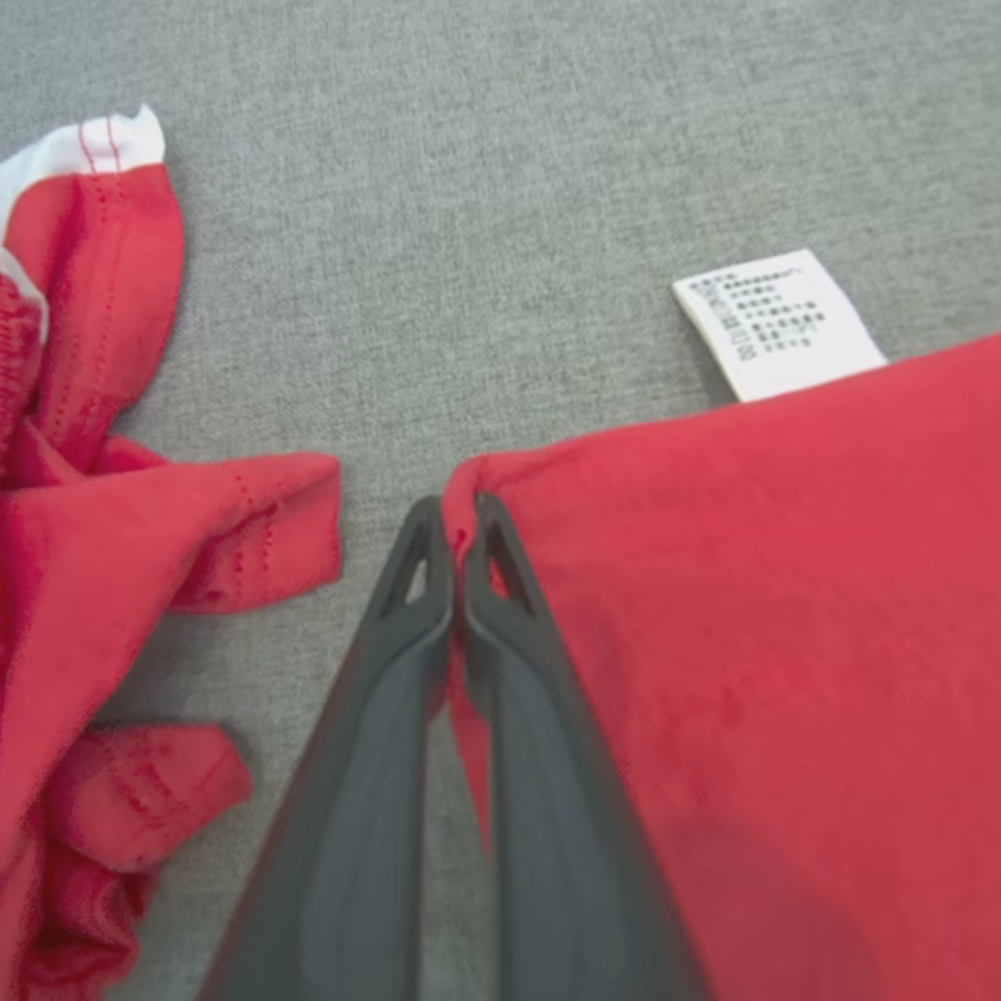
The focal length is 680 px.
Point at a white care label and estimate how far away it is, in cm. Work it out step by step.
Pixel: (773, 321)
Edge pixels: (705, 343), (853, 303)
Apparent size = √((853 - 705)² + (343 - 303)²) = 153 px
Physical size ≈ 2.7 cm
Distance = focal length × physical size / apparent size = 680 × 2.7 / 153 = 12.0 cm
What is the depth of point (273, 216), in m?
0.15
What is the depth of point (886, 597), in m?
0.11
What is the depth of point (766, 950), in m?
0.10
